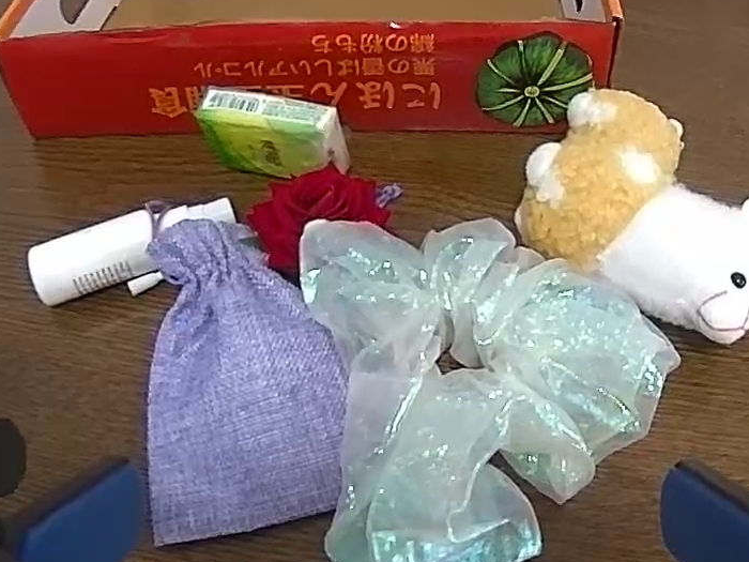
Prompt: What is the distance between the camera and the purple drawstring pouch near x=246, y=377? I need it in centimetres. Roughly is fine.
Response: 29 centimetres

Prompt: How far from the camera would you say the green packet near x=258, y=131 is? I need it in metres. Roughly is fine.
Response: 0.36 metres

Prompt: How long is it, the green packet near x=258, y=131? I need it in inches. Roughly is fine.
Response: 3 inches

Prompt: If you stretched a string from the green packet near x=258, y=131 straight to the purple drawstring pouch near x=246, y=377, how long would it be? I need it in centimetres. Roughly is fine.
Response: 13 centimetres

